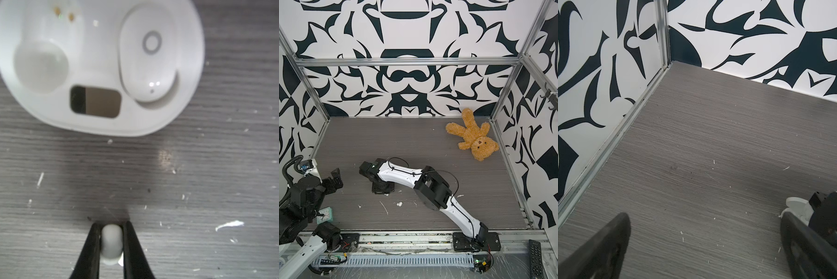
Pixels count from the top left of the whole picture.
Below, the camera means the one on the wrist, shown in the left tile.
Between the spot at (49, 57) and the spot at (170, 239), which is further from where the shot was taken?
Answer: the spot at (170, 239)
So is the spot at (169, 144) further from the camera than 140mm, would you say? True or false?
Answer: false
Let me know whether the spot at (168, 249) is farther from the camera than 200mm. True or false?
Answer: false
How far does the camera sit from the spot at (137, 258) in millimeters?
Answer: ~66mm
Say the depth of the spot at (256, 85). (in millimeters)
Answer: ~73mm
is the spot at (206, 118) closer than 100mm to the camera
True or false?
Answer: true
